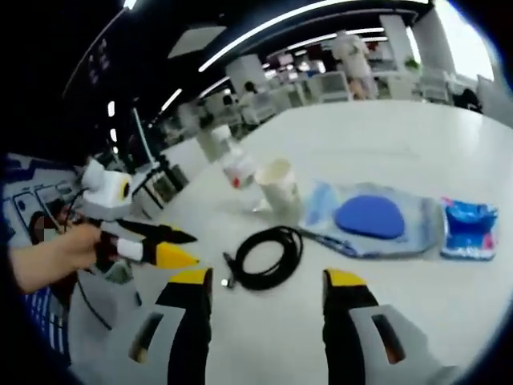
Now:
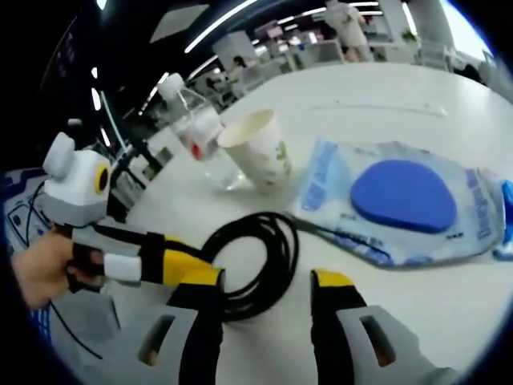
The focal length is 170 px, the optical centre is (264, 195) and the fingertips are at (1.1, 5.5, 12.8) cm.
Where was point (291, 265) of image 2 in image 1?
[297, 256]
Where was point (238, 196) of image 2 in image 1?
[261, 215]
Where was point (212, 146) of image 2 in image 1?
[248, 180]
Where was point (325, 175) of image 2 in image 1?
[320, 204]
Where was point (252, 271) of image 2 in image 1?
[272, 261]
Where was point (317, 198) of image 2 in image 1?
[314, 218]
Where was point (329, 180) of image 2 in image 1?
[323, 207]
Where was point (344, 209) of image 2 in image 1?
[330, 224]
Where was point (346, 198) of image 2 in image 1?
[332, 218]
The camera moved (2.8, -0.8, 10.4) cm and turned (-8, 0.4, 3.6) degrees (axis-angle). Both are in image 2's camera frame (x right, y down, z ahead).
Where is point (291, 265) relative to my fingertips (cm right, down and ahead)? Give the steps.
In image 1: (297, 256)
Lens distortion: small
Corrected for the turn = (297, 256) rotated by (8, -0.4, -3.6) degrees = (297, 228)
Shift in y = 228 − 265 = -37 px
Pixels from centre = 228 − 195 = 33 px
Depth = (focal length × move down − pixels from centre × move ahead) / shift = (170 × (-0.8) − 33 × 10.4) / (-37) = (-136 − 343.2) / (-37) = -479.2 / (-37) = 13.0 cm
Right of the camera ≈ 2.2 cm
Down from the camera ≈ 5.7 cm
From the fingertips = (right, down, depth) − fingertips = (2.2, 5.7, 13.0) − (1.1, 5.5, 12.8) = (1.1, 0.2, 0.2) cm
Would the fingertips close on that exact spot? yes
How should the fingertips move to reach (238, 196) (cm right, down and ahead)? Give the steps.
In image 1: (261, 215)
Lens distortion: small
Corrected for the turn = (261, 215) rotated by (8, -0.4, -3.6) degrees = (260, 191)
Shift in x = 260 − 238 = 22 px
Pixels from centre = 260 − 264 = -4 px
Depth = (focal length × move right − pixels from centre × move ahead) / shift = (170 × 2.8 − (-4) × 10.4) / 22 = (476 − (-41.6)) / 22 = 517.6 / 22 = 23.5 cm
Right of the camera = (x − centre x) × depth / focal length = (238 − 264) × 23.5 / 170 = -3.6 cm
Down from the camera = (y − centre y) × depth / focal length = (196 − 195) × 23.5 / 170 = 0.1 cm
From the fingertips = (right, down, depth) − fingertips = (-3.6, 0.1, 23.5) − (1.1, 5.5, 12.8) = (-4.7, -5.4, 10.7) cm
Would the fingertips close on that exact spot? no
